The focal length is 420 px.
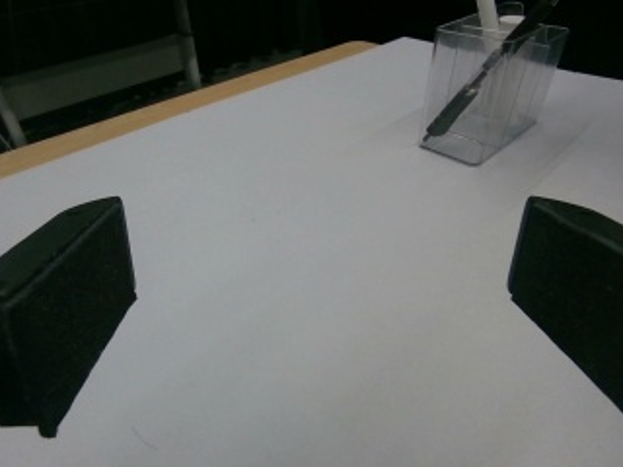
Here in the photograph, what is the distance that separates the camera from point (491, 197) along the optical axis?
329mm

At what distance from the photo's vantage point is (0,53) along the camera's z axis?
1633mm

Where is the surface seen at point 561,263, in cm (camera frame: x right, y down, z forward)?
(4.8, 0.6, 8.4)

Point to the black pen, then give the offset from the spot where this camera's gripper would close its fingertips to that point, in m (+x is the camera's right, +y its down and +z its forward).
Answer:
(485, 71), offset (0.126, -0.124, 0.210)

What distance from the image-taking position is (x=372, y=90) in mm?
512

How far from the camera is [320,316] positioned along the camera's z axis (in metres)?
0.24

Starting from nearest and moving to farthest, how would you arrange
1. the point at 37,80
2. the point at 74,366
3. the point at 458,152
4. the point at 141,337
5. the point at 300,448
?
the point at 74,366, the point at 300,448, the point at 141,337, the point at 458,152, the point at 37,80

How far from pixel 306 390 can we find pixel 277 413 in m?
0.02

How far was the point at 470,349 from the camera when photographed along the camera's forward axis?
22.0cm

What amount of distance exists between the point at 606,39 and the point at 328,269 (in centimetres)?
71.0

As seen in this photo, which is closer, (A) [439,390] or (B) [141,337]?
(A) [439,390]

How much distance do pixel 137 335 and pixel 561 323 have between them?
8.17 inches

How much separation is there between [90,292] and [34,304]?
0.01 m

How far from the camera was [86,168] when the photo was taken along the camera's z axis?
14.57 inches

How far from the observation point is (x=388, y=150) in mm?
392

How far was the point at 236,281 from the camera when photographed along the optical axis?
26.2 cm

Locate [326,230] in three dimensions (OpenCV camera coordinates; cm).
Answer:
(1.0, -0.2, 30.0)

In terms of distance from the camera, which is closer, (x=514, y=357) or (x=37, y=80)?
(x=514, y=357)
